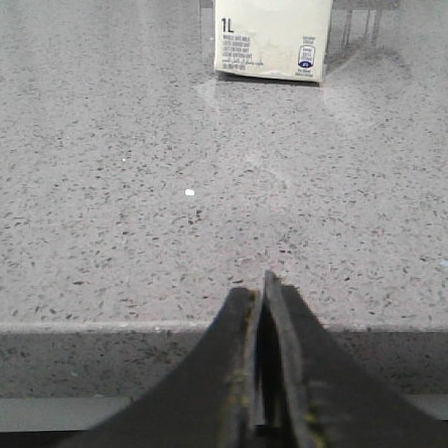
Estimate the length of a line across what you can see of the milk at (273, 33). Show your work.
Physical span ≈ 7.1 cm
Edges: (215, 33), (326, 33)
Span in the image = 326 - 215 = 111 px
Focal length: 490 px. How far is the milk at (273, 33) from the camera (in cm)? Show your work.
Distance = focal length * physical span / span in the image = 490 * 7.1 / 111 = 31.3 cm
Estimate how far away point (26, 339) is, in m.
0.162
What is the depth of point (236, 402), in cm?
6.8
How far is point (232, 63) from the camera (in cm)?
33.1
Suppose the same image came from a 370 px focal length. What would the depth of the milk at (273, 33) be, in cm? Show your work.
Distance = focal length * physical span / span in the image = 370 * 7.1 / 111 = 23.7 cm
